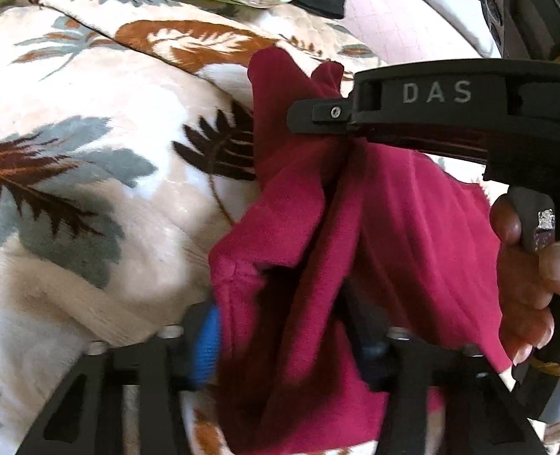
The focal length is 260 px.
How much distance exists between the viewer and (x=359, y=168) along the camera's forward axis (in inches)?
4.78

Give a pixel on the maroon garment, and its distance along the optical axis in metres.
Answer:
(329, 249), 0.107 metres

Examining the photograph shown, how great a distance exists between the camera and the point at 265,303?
111mm

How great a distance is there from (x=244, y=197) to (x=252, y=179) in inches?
0.65

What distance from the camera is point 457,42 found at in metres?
0.345

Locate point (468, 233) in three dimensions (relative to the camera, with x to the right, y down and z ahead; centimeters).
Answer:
(20.1, 0.8, 22.9)

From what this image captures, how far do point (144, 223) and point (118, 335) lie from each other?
54mm

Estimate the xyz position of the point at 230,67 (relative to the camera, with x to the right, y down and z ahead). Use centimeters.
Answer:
(-4.1, -13.1, 18.6)

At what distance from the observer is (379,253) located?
0.158 metres

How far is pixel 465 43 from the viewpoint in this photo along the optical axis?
0.361 metres

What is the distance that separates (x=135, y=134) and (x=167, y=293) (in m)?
0.096

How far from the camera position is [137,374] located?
0.063 meters

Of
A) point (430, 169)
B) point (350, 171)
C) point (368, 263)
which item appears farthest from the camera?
point (430, 169)

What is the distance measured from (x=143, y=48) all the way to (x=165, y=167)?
0.132 m

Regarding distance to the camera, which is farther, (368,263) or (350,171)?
(368,263)

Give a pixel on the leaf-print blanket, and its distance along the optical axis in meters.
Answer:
(73, 181), 0.098 meters

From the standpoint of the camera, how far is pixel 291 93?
13.2 cm

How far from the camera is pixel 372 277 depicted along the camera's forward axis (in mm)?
142

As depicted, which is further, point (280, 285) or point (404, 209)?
point (404, 209)
